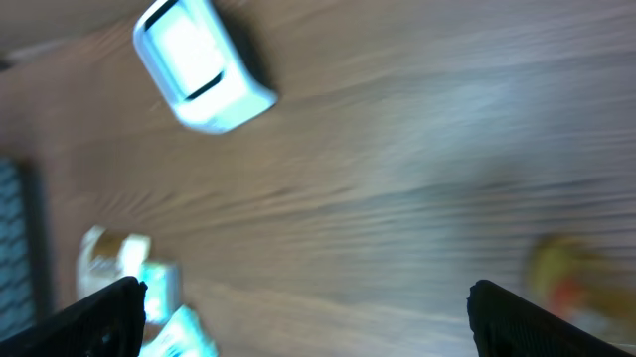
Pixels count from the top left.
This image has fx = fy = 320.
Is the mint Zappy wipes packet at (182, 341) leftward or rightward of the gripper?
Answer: Left
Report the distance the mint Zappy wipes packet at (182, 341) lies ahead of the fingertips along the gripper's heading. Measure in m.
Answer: 0.22 metres
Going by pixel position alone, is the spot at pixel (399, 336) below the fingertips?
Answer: Yes
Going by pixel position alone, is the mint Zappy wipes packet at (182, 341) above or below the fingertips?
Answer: Below
